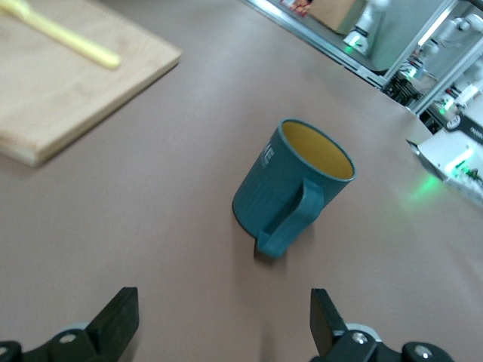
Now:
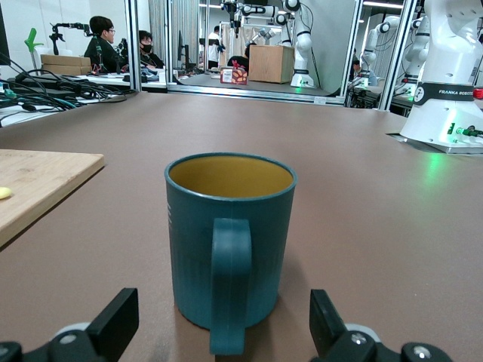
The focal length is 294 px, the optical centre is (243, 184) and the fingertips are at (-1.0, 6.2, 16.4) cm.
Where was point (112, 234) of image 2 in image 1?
[186, 135]
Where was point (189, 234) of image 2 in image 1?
[280, 179]
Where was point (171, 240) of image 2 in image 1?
[257, 172]
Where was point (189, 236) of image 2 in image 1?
[279, 179]
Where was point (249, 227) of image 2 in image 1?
[323, 194]
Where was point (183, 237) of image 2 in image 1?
[273, 177]
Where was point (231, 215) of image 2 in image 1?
[314, 180]
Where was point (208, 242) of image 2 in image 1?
[290, 189]
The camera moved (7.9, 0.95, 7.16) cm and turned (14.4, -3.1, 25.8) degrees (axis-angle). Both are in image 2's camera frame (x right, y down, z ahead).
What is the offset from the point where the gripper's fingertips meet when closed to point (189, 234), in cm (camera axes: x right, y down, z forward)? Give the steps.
Match in image 1: (280, 179)
Lens distortion: small
Without the rotation = (280, 179) rotated by (-14.4, 3.1, -25.8) degrees = (307, 232)
Parallax in x = 307 - 189 = 118 px
Pixels from centre = 307 - 243 = 64 px
Depth = (focal length * move right - pixels from centre * move ahead) / parallax = (294 * 7.9 - 64 * 7.16) / 118 = (2322.6 - 458.24) / 118 = 1864.36 / 118 = 15.8 cm
Right of the camera = (x - centre x) * depth / focal length = (189 - 243) * 15.8 / 294 = -2.9 cm
Down from the camera = (y - centre y) * depth / focal length = (234 - 184) * 15.8 / 294 = 2.7 cm
From the fingertips = (right, down, depth) - fingertips = (-2.9, 2.7, 15.8) - (-1.0, 6.2, 16.4) = (-1.9, -3.5, -0.6) cm
Between the fingers? no
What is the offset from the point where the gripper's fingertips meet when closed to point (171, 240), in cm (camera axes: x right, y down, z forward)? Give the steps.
Match in image 1: (257, 172)
Lens distortion: small
Without the rotation = (257, 172) rotated by (-14.4, 3.1, -25.8) degrees = (283, 236)
Parallax in x = 283 - 171 = 112 px
Pixels from centre = 283 - 243 = 40 px
Depth = (focal length * move right - pixels from centre * move ahead) / parallax = (294 * 7.9 - 40 * 7.16) / 112 = (2322.6 - 286.4) / 112 = 2036.2 / 112 = 18.2 cm
Right of the camera = (x - centre x) * depth / focal length = (171 - 243) * 18.2 / 294 = -4.5 cm
Down from the camera = (y - centre y) * depth / focal length = (240 - 184) * 18.2 / 294 = 3.5 cm
From the fingertips = (right, down, depth) - fingertips = (-4.5, 3.5, 18.2) - (-1.0, 6.2, 16.4) = (-3.5, -2.7, 1.8) cm
Between the fingers? no
